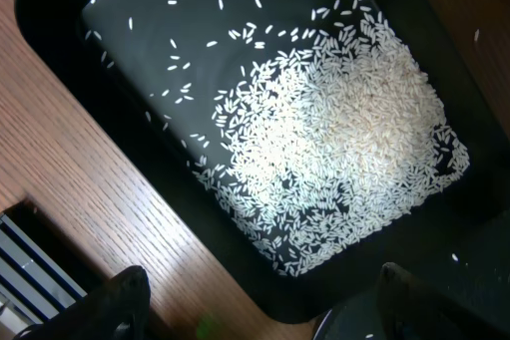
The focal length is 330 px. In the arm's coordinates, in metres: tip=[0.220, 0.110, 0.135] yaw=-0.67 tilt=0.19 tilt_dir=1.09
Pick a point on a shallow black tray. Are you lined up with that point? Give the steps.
Shallow black tray: pixel (290, 297)
Where the gripper would land: (268, 161)
Gap right in the picture ≈ 0.020 m
Gap up in the picture ≈ -0.104 m
Picture right, in the arm's axes = (cos(yaw), sin(yaw)) = (cos(-0.67), sin(-0.67)) = (0.784, -0.621)
Picture up, in the arm's axes = (-sin(yaw), cos(yaw)) = (0.621, 0.784)
Move = gap right · picture right + gap up · picture up = 0.020 · (0.784, -0.621) + (-0.104) · (0.621, 0.784) = (-0.049, -0.094) m
Goal = tip + move = (0.220, 0.110) + (-0.049, -0.094) = (0.171, 0.016) m
Length of the move = √((-0.049)² + (-0.094)²) = 0.106 m
Lined up (within 0.02 m)? 0.106 ≥ 0.02, so no
